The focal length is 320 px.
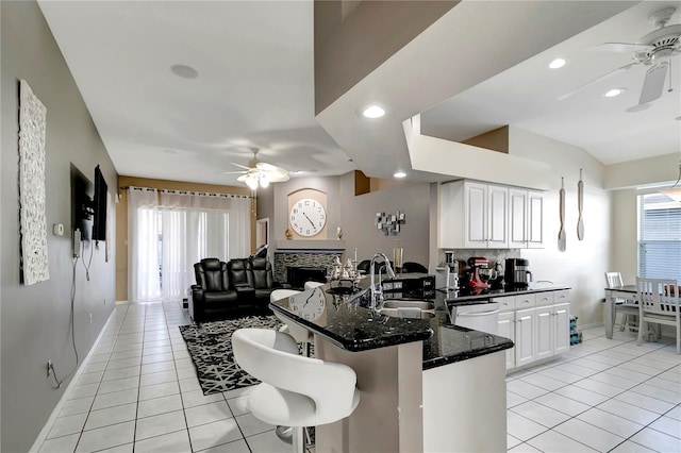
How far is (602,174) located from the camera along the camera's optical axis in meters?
5.57

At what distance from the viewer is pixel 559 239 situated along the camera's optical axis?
4.86 meters

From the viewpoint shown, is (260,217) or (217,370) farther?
(260,217)

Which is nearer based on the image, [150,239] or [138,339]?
[138,339]

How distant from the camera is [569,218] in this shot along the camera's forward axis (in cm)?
500

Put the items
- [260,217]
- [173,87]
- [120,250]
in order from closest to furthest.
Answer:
[173,87] → [120,250] → [260,217]

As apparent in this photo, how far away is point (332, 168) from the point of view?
648cm

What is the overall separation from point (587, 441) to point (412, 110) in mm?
2602

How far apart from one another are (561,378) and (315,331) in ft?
11.0

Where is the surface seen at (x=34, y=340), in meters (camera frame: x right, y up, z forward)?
(-1.94, -0.73, 2.04)

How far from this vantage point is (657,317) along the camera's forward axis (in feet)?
14.2

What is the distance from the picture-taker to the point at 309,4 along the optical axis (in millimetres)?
2037

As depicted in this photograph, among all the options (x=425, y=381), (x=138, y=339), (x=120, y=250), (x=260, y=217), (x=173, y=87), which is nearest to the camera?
(x=425, y=381)

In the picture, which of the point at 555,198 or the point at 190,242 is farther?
the point at 190,242

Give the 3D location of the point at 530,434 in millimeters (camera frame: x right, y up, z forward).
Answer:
(1386, -1518, 2352)

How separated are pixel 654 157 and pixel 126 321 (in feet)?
29.5

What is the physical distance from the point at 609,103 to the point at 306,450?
4.71 meters

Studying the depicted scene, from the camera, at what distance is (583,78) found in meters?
3.20

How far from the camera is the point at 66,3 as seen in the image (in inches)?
81.2

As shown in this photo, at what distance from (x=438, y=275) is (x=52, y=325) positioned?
3544mm

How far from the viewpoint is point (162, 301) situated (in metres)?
7.47

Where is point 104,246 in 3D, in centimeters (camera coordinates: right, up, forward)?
(-353, -30, 483)

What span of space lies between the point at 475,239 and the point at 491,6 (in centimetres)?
304
